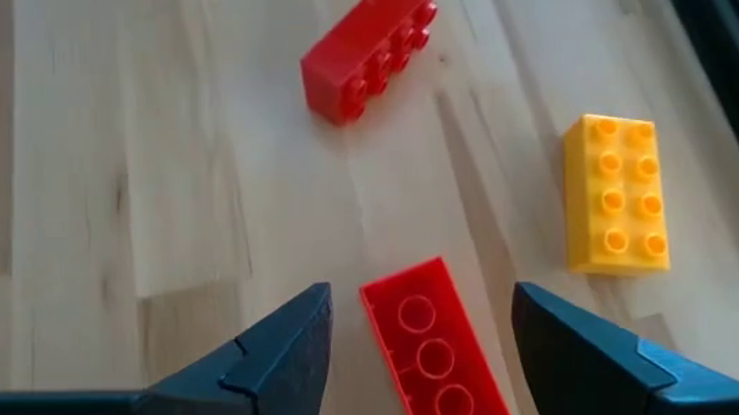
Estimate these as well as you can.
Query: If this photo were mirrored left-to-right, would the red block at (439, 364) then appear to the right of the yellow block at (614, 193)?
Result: Yes.
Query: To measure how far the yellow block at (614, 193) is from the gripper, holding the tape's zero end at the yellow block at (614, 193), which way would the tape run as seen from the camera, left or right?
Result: Left.
